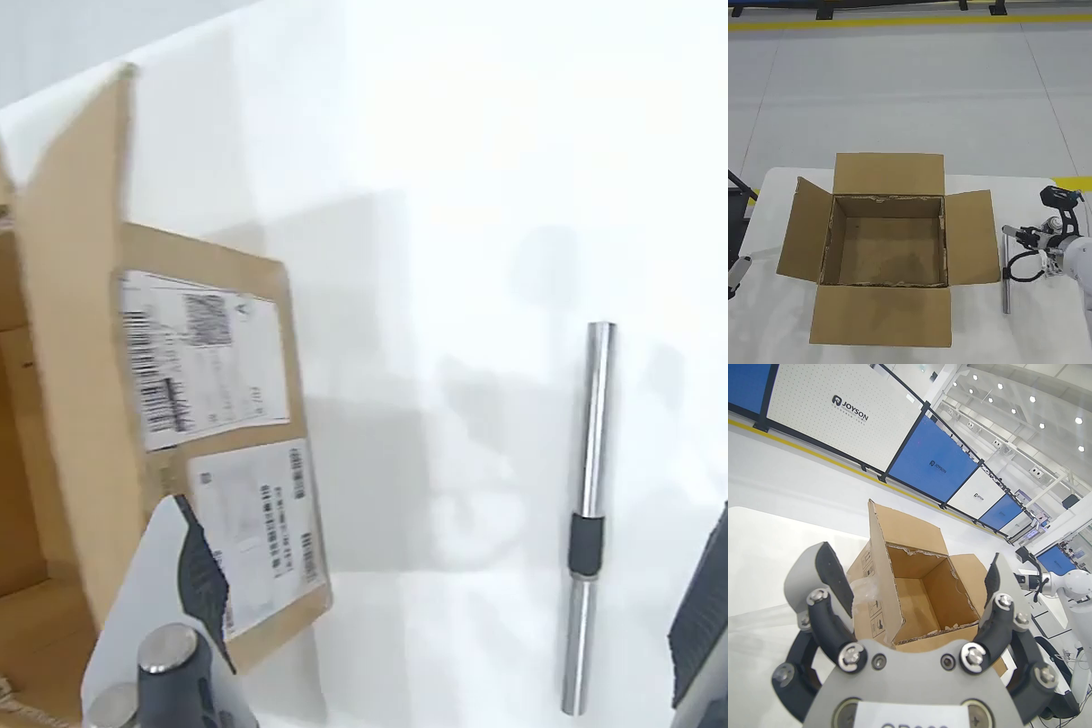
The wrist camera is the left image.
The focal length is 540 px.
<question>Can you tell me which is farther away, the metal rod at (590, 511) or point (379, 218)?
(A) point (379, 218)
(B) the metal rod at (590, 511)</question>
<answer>(A)</answer>
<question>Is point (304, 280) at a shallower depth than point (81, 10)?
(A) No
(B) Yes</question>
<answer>(B)</answer>
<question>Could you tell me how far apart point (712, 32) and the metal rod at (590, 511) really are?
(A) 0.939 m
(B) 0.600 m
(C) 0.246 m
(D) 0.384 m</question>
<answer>(C)</answer>
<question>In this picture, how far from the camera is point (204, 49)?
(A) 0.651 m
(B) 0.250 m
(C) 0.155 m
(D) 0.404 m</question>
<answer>(D)</answer>
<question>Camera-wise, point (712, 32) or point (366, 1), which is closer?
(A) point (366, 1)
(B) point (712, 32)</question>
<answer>(B)</answer>
